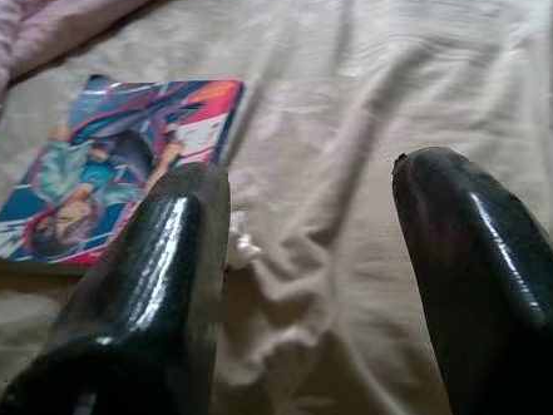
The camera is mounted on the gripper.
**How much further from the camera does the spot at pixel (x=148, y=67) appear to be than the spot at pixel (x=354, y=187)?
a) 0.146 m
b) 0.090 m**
a) 0.146 m

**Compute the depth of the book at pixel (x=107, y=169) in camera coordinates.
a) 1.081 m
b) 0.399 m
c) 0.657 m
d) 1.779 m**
b) 0.399 m

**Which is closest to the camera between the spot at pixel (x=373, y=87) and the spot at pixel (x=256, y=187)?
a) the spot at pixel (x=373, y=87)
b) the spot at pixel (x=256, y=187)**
b) the spot at pixel (x=256, y=187)

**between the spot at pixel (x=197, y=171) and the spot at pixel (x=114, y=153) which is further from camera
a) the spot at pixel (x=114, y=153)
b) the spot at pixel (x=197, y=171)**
a) the spot at pixel (x=114, y=153)

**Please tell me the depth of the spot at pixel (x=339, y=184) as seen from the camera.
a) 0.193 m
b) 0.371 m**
b) 0.371 m

